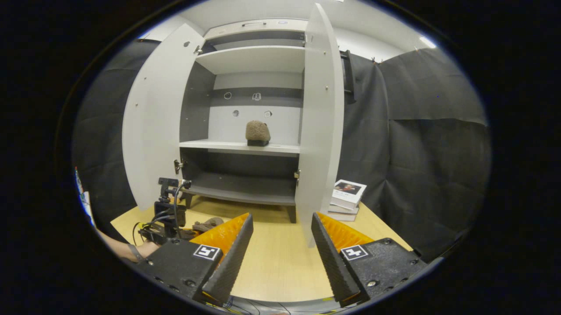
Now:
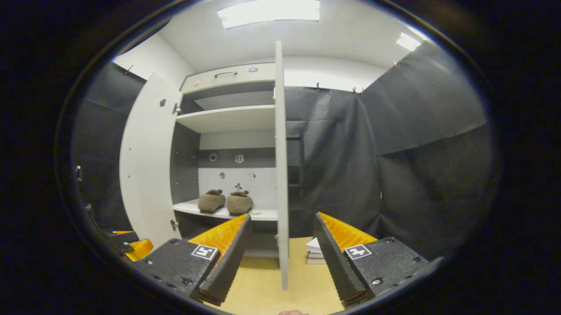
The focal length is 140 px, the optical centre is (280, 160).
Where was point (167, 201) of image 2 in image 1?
[174, 137]
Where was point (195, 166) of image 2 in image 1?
[207, 104]
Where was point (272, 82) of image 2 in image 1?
[302, 32]
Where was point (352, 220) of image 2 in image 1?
[358, 179]
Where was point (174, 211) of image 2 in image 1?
[180, 150]
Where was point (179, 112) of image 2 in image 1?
[200, 52]
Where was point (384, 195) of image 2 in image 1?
[391, 159]
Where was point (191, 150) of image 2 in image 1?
[205, 88]
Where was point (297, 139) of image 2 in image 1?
hidden
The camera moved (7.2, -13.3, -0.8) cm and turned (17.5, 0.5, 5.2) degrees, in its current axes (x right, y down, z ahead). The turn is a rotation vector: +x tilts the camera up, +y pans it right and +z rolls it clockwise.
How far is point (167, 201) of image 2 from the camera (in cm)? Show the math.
Match in image 1: (174, 137)
Lens distortion: too large to triangulate
Estimated depth ≈ 41.9 cm
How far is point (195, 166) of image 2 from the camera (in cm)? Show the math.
Match in image 1: (207, 104)
Lens distortion: too large to triangulate
Estimated depth ≈ 70.9 cm
